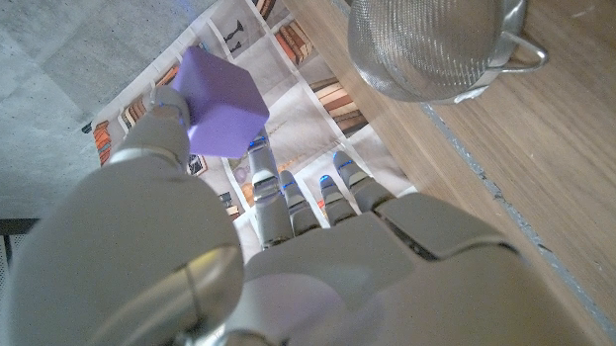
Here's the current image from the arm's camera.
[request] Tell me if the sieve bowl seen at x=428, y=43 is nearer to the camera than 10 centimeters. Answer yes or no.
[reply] No
